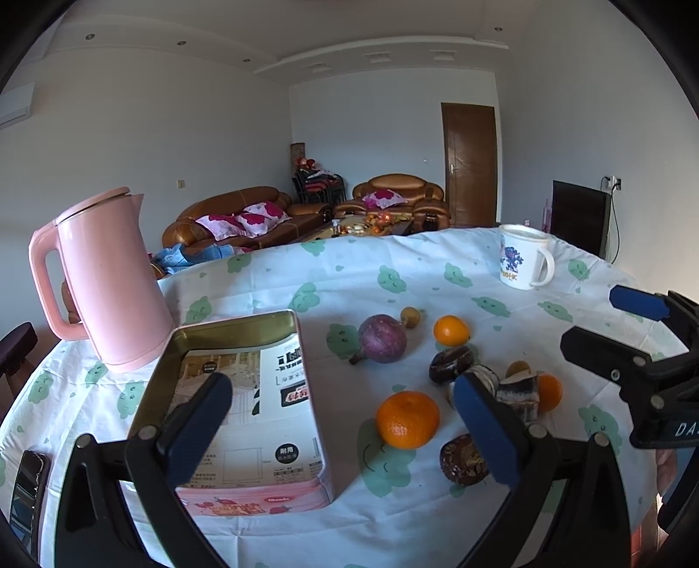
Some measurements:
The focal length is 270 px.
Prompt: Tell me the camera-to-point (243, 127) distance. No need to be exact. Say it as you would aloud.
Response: Two hundred ninety-seven centimetres

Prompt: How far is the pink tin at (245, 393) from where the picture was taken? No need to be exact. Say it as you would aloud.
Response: Twenty-four centimetres

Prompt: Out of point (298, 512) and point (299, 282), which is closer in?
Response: Point (298, 512)

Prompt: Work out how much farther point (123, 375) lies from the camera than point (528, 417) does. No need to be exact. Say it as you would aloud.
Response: Eleven centimetres

